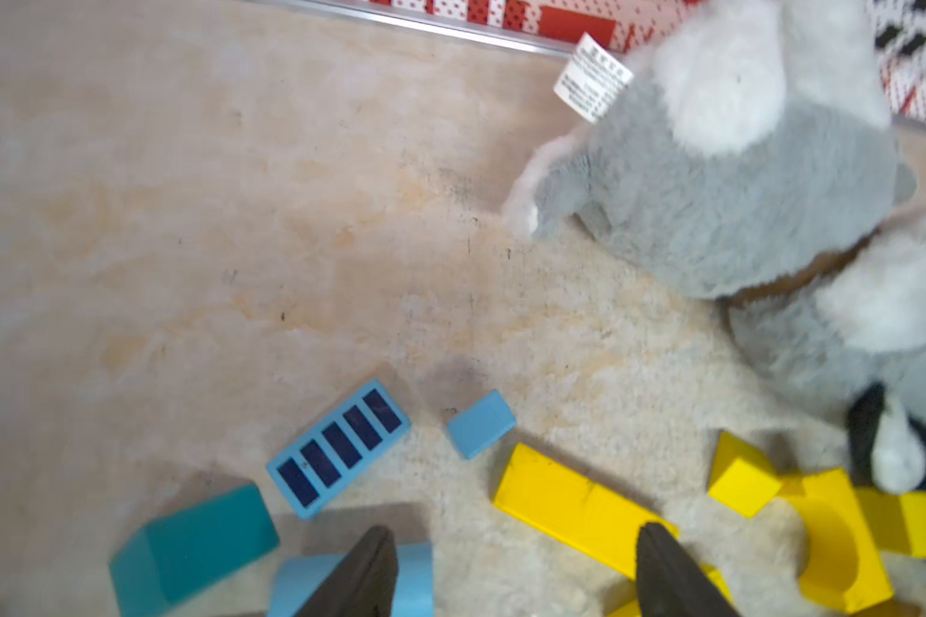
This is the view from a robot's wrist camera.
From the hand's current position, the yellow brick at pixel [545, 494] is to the right.
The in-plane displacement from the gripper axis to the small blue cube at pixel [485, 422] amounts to 13 millimeters to the left and 36 millimeters down.
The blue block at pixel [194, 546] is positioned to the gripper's left.
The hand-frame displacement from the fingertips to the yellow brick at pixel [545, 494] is 15 millimeters to the right, 70 millimeters down and 74 millimeters forward.
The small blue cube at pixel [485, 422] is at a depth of 186 millimeters.
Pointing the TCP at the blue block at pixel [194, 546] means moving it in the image down.
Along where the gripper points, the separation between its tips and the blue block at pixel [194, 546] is 39 millimeters.
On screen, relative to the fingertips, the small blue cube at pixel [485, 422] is higher.
